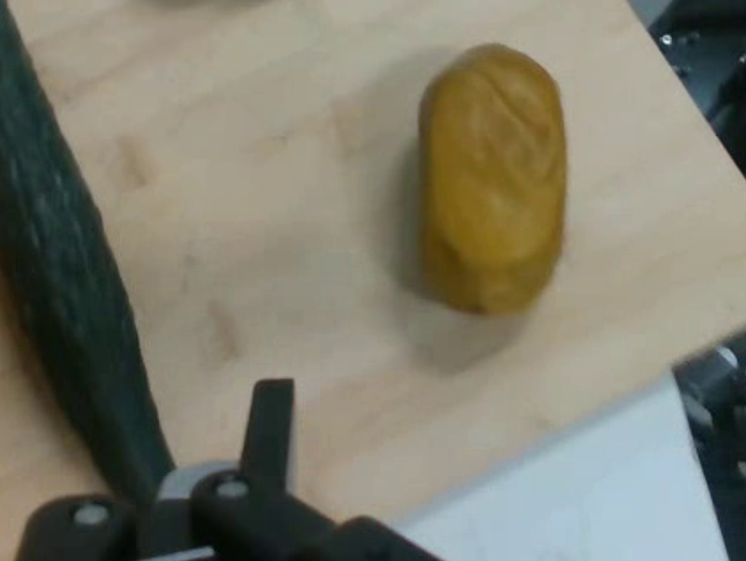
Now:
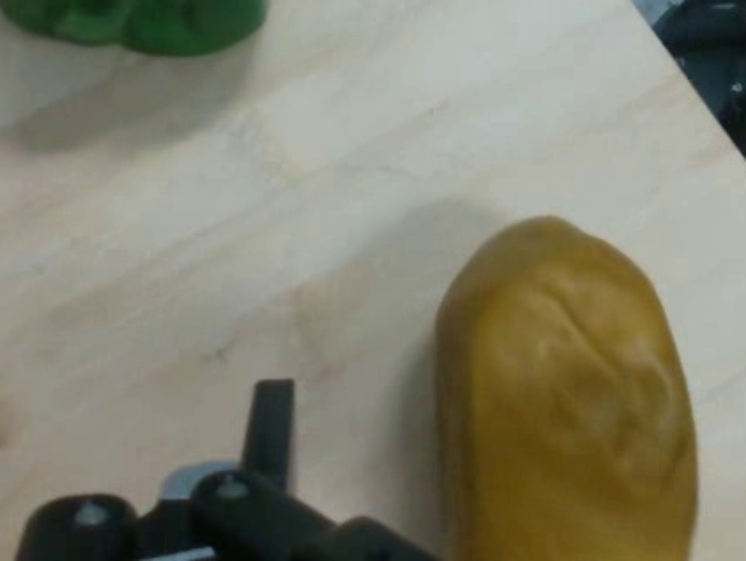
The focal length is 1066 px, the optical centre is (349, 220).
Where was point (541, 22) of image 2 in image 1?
out of view
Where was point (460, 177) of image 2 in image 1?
[449, 34]
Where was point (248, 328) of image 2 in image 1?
[302, 122]
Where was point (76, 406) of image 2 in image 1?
[190, 164]
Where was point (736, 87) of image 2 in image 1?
[743, 58]
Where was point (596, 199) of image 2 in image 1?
[541, 51]
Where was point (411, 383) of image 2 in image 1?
[406, 162]
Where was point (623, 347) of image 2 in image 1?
[527, 109]
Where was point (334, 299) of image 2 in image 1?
[359, 108]
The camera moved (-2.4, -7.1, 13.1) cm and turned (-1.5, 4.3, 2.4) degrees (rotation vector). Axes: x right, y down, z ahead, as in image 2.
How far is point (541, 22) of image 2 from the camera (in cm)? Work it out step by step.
Same point in image 1: out of view, so can't triangulate
Depth by eye ≈ 28.4 cm
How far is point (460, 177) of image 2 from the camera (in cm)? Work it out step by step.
Same point in image 1: (449, 34)
Lens distortion: small
Corrected for the turn = (449, 34) rotated by (1.5, -4.3, -2.4) degrees = (361, 4)
Shift in y = 4 - 177 = -173 px
Pixels from centre = 4 - 220 = -216 px
Depth = (focal length * move down - pixels from centre * move ahead) / shift = (1066 * (-7.1) - (-216) * 13.1) / (-173) = (-7568.6 - (-2829.6)) / (-173) = -4739 / (-173) = 27.4 cm
